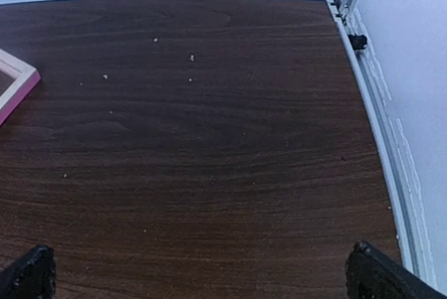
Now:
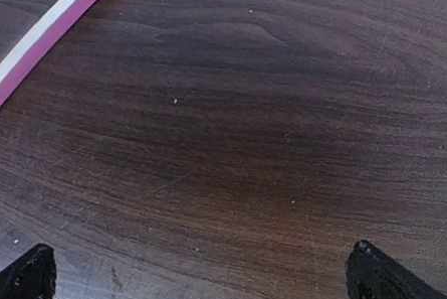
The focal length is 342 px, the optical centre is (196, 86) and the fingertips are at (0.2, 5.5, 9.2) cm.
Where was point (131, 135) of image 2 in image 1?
[38, 199]
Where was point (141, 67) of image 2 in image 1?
[42, 156]
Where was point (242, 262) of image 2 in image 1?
[117, 273]
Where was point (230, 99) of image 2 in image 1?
[99, 170]
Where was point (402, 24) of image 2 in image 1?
[220, 104]
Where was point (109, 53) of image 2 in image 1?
[22, 148]
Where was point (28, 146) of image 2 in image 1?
out of view
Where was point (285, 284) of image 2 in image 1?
[149, 286]
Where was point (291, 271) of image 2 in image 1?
[151, 276]
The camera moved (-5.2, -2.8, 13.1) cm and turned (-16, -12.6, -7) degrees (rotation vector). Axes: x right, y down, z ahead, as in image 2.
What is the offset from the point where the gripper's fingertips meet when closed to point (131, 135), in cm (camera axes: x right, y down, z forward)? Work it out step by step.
Same point in image 1: (38, 199)
Lens distortion: too large to triangulate
Depth by eye ≈ 23.3 cm
Right of the camera ≈ -4.6 cm
Down from the camera ≈ 3.4 cm
From the fingertips = (right, down, depth) − fingertips = (-4.6, 3.4, 23.3) − (0.2, 5.5, 9.2) = (-4.8, -2.1, 14.1) cm
Between the fingers? no
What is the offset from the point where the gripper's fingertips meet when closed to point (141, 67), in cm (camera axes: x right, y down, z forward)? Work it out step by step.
Same point in image 1: (42, 156)
Lens distortion: too large to triangulate
Depth by eye ≈ 25.1 cm
Right of the camera = (x − centre x) × depth / focal length = (141 − 196) × 25.1 / 342 = -4.0 cm
Down from the camera = (y − centre y) × depth / focal length = (67 − 86) × 25.1 / 342 = -1.4 cm
From the fingertips = (right, down, depth) − fingertips = (-4.0, -1.4, 25.1) − (0.2, 5.5, 9.2) = (-4.2, -6.9, 15.9) cm
Between the fingers? no
